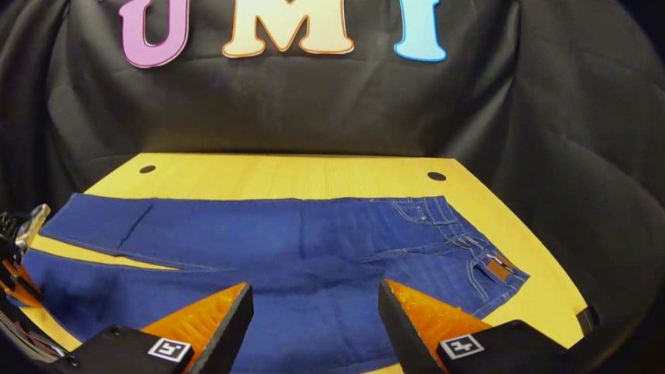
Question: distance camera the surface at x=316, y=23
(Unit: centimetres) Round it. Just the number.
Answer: 54

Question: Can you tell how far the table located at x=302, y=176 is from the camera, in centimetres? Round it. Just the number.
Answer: 65

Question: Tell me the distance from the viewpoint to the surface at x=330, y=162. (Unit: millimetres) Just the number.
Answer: 744

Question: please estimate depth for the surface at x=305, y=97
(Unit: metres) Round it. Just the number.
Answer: 0.65

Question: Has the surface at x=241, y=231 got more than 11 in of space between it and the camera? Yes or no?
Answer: yes

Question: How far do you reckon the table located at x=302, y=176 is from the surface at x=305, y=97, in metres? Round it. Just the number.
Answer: 0.24

